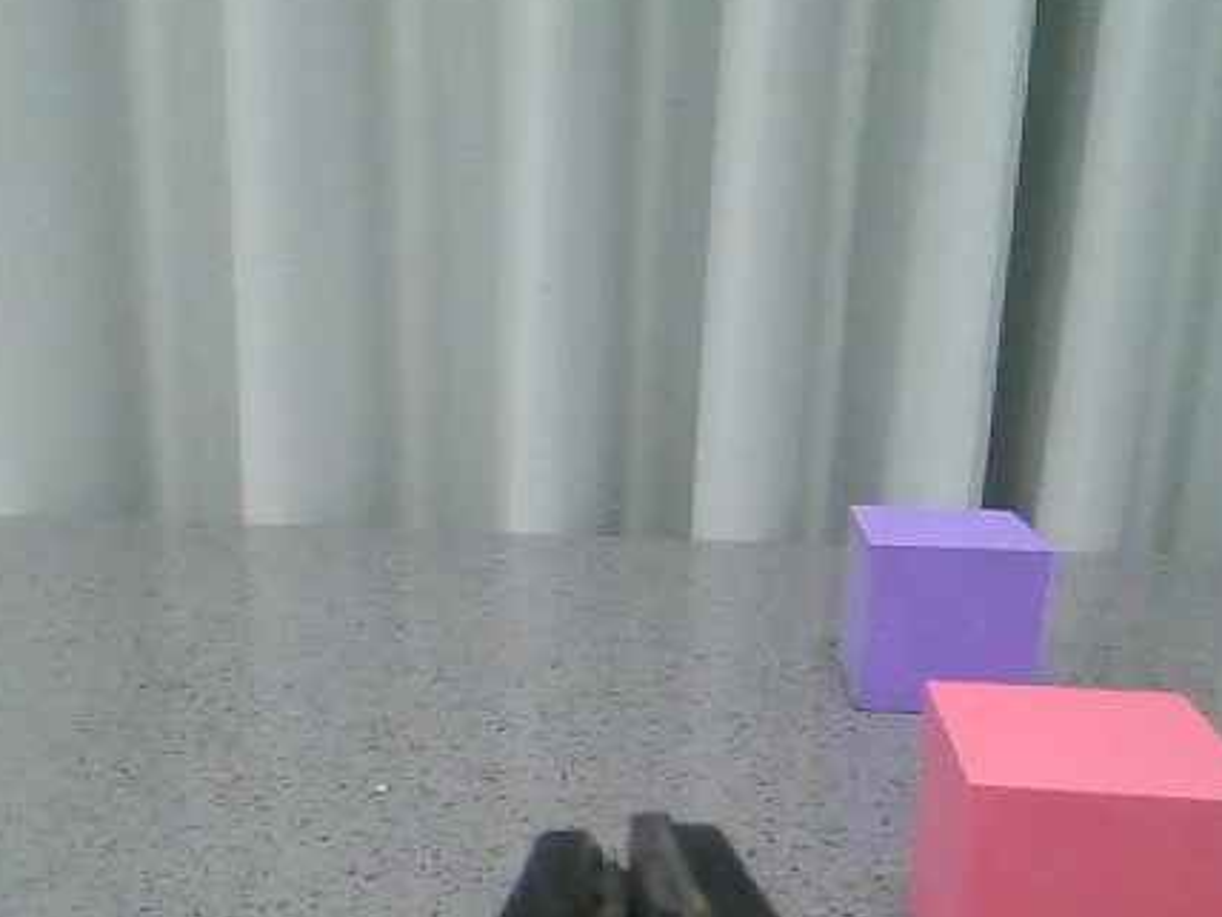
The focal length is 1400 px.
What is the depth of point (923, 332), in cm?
69.6
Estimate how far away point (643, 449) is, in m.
0.732
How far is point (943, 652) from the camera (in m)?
0.478
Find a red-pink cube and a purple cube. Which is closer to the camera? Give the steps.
Red-pink cube: pixel (1092, 852), depth ≈ 28.1 cm
Purple cube: pixel (946, 587), depth ≈ 47.1 cm
Comparison: 28.1 < 47.1
Closer to the camera: red-pink cube
